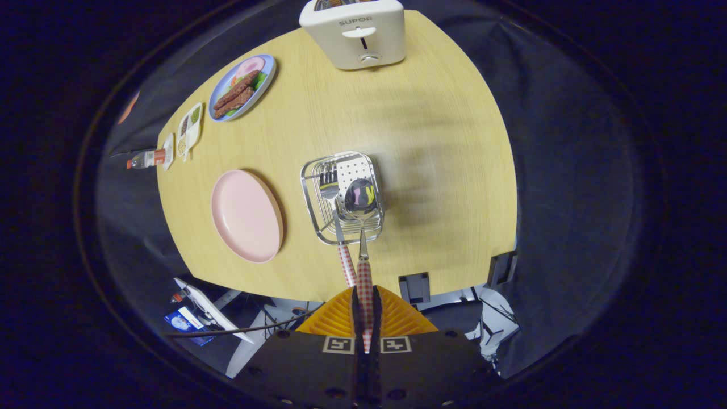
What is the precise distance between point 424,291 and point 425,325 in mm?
258

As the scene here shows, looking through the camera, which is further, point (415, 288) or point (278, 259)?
point (278, 259)

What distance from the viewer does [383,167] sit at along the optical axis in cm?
26.7

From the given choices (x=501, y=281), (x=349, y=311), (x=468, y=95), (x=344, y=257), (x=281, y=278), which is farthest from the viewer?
(x=281, y=278)

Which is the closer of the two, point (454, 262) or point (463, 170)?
point (463, 170)

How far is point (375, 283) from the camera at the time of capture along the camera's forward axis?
1.069ft

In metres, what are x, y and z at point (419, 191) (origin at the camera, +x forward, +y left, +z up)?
(0.270, -0.077, 0.029)

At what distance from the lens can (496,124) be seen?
0.22m

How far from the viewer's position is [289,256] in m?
0.34

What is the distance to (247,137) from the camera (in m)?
0.28

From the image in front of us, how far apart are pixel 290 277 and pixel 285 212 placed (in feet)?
0.56

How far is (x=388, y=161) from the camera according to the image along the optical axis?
0.26m

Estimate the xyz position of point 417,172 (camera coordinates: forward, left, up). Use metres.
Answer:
(0.263, -0.073, 0.061)

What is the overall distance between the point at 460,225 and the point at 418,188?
0.10 metres

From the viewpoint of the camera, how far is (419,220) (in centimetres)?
28.2

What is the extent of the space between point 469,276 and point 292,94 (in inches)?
20.55

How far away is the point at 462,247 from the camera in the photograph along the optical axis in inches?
11.26

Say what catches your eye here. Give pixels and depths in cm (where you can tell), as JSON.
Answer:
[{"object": "pink plate", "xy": [246, 214], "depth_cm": 31.7}, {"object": "white toaster", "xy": [354, 32]}, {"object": "bottle", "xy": [146, 159]}, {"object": "wire cutlery holder", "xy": [341, 196]}, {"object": "small white tray", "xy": [189, 128]}]
